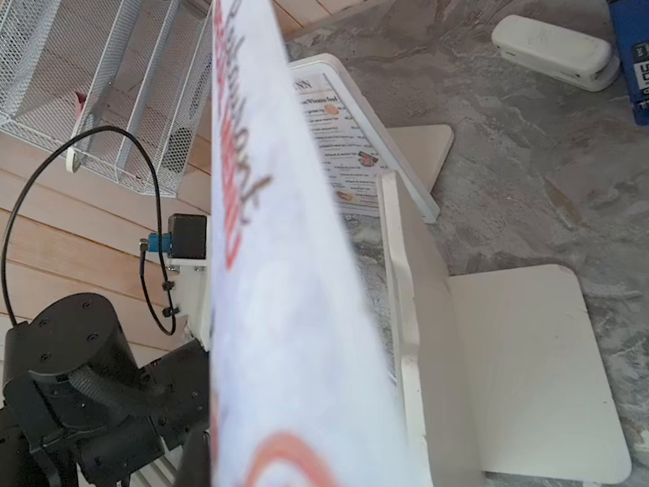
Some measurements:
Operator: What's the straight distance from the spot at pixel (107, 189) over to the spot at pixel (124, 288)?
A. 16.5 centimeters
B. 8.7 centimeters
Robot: A.
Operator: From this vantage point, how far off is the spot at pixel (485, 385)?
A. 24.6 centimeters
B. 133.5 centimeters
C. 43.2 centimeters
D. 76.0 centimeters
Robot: C.
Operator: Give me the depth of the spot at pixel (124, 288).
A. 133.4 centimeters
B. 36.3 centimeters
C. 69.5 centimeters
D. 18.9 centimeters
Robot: C.
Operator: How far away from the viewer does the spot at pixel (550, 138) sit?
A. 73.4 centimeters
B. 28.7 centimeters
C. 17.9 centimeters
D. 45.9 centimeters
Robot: D.
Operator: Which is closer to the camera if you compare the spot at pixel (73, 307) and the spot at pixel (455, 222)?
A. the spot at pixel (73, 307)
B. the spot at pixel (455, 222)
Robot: A.
